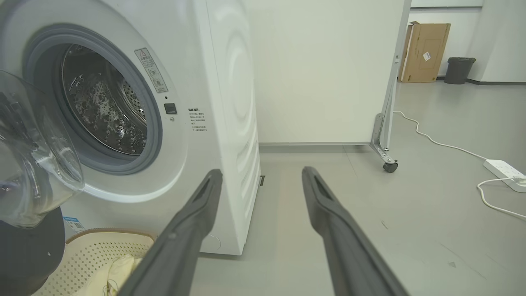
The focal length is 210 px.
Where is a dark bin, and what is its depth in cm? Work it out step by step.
Pixel: (459, 69)
Endpoints: (447, 67), (468, 72)
Span in the image = √((468 - 447)² + (72 - 67)²) = 22 px
True span ≈ 24.3 cm
Distance from the camera = focal length · true span / span in the image = 210 · 24.3 / 22 = 232.0 cm
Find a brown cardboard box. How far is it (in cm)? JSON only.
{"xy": [425, 52], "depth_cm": 241.5}
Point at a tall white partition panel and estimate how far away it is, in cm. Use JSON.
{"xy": [321, 69], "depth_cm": 91.8}
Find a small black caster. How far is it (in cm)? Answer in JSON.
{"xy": [390, 167], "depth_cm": 91.6}
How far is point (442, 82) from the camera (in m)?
2.475
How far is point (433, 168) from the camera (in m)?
0.936
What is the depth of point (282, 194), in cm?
85.0
